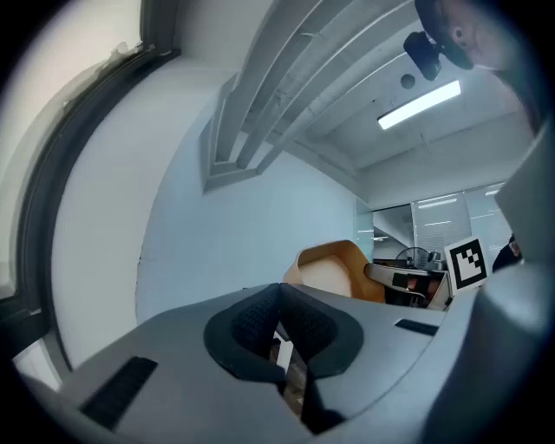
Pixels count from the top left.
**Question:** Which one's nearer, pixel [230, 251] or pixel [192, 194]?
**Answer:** pixel [192, 194]

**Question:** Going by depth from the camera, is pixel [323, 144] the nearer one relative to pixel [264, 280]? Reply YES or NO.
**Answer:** NO.

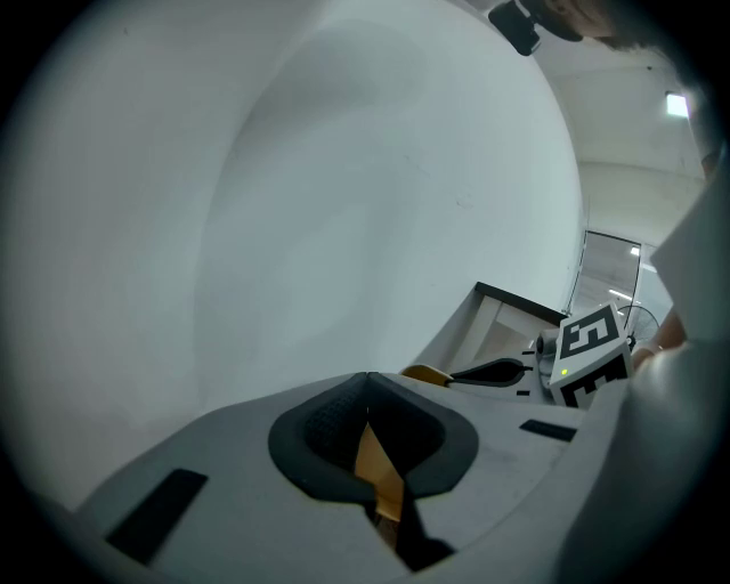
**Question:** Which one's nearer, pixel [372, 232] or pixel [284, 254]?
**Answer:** pixel [284, 254]

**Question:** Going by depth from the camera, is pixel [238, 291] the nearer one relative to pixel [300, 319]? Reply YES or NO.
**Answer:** YES.

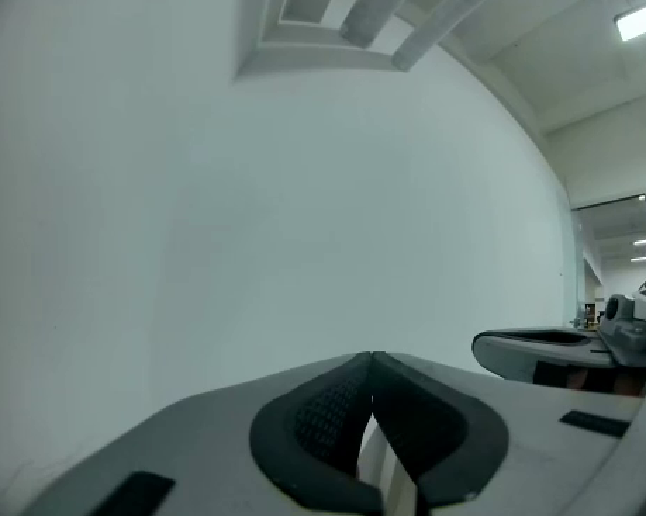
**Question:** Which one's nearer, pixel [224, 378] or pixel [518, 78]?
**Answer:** pixel [224, 378]

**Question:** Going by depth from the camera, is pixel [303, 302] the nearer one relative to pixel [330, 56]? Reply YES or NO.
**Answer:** YES.

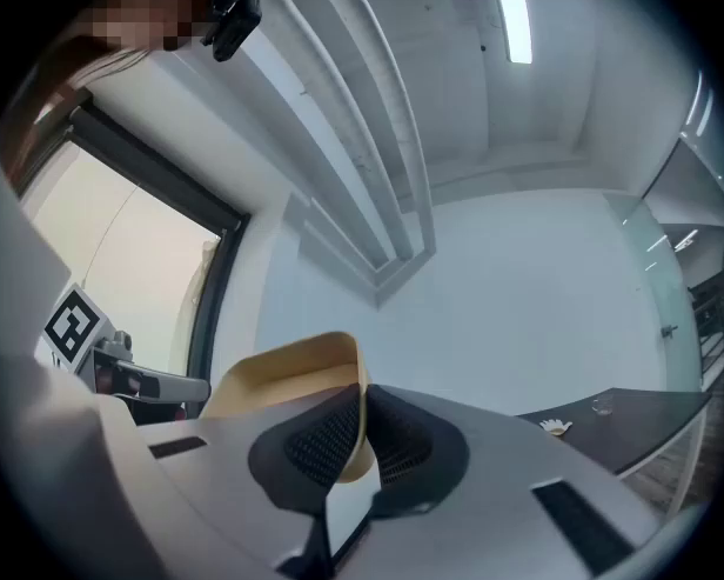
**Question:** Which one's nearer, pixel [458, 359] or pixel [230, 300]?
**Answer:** pixel [230, 300]

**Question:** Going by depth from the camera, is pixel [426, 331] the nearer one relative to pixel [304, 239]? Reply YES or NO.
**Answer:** NO.

